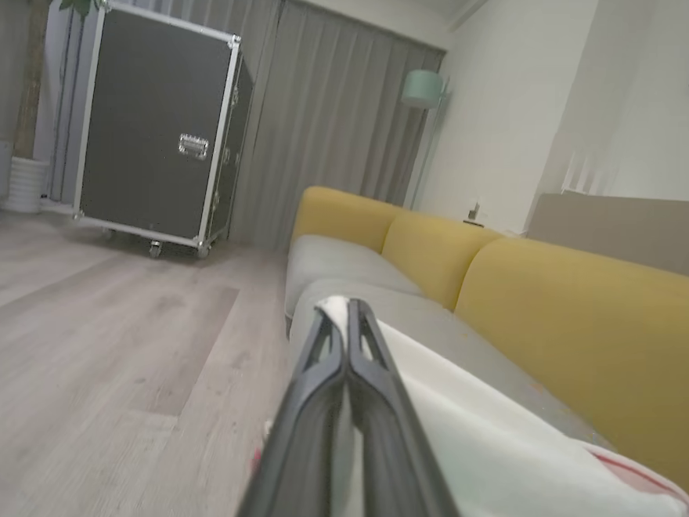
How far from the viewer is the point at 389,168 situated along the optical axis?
3.482 metres

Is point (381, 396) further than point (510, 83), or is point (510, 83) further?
point (510, 83)

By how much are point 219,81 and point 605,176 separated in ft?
6.412

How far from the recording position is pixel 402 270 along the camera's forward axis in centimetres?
211.9

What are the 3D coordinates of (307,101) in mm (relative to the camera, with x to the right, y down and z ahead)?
(-314, -1314, 3276)

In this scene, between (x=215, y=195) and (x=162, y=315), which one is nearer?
(x=162, y=315)

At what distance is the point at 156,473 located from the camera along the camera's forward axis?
76.5 cm

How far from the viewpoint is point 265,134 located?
3.268 metres

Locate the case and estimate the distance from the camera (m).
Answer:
(154, 124), 2.105 m

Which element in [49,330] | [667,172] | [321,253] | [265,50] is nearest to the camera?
[49,330]

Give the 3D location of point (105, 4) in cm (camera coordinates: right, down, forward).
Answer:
(-122.2, -130.1, 195.7)

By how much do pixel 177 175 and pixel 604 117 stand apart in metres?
2.130

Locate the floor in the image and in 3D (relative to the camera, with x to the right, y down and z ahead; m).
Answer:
(37, 336), at (-0.949, 0.239, 1.135)

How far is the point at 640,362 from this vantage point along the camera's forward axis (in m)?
0.720

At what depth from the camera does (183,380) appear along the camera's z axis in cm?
111.6

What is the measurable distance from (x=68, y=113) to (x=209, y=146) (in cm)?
171.4

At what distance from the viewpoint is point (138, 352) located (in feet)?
3.963

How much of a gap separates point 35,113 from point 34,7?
619 mm

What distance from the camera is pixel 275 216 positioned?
11.124 ft
